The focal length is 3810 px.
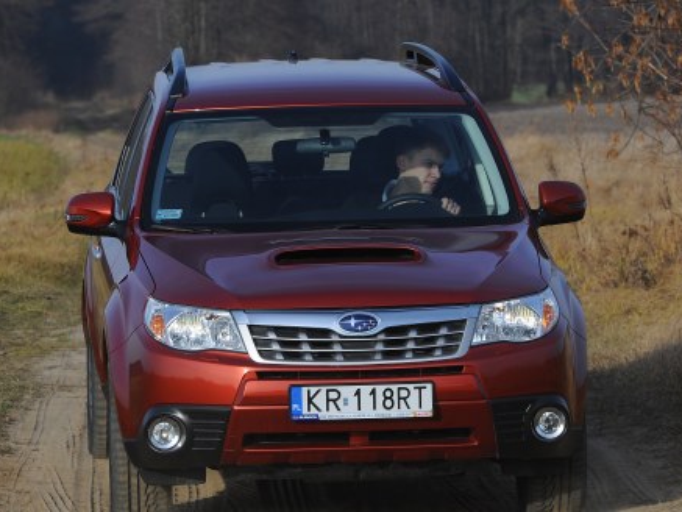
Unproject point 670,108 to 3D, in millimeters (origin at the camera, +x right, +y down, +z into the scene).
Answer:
(1949, -873, 22553)

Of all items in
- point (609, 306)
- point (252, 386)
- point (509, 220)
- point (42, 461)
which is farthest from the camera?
point (609, 306)

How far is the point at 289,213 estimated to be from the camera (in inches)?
559

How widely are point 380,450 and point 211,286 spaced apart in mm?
786

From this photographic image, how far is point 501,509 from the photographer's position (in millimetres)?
14064

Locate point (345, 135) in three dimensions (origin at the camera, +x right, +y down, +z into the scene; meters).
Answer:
(0.02, -0.47, 14.92)

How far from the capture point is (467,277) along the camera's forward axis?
40.7 feet

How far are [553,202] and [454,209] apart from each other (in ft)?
1.37

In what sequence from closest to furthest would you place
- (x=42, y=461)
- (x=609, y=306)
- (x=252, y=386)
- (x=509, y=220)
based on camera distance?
(x=252, y=386) < (x=509, y=220) < (x=42, y=461) < (x=609, y=306)

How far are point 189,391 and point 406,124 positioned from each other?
3.34 meters

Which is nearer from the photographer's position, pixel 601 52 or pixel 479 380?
pixel 479 380

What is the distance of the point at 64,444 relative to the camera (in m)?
17.5

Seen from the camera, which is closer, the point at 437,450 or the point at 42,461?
the point at 437,450

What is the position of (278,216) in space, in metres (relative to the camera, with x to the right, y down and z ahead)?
(-0.23, -0.15, 14.17)

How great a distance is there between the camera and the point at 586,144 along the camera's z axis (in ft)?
164

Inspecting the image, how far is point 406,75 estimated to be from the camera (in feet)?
51.3

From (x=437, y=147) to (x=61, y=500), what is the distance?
2018 mm

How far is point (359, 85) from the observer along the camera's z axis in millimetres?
15094

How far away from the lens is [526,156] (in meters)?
58.6

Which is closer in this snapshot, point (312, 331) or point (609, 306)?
point (312, 331)

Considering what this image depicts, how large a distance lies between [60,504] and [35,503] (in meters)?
0.13

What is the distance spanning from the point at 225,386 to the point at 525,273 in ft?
4.32

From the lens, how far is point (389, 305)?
12.0 meters
